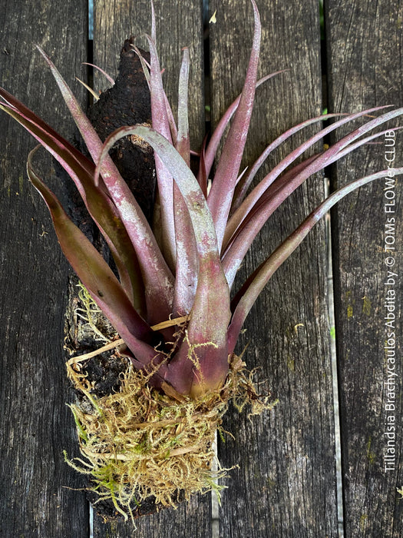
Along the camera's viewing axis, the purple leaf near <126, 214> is 23.6 cm out.
